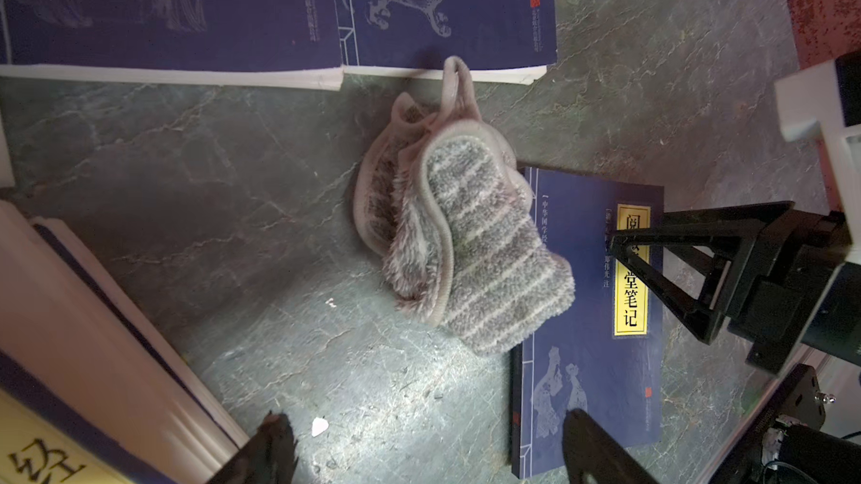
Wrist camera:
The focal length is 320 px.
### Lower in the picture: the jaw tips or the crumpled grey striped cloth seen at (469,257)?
the jaw tips

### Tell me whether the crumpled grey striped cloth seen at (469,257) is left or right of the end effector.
right

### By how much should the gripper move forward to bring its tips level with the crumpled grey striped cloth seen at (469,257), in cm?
6.6

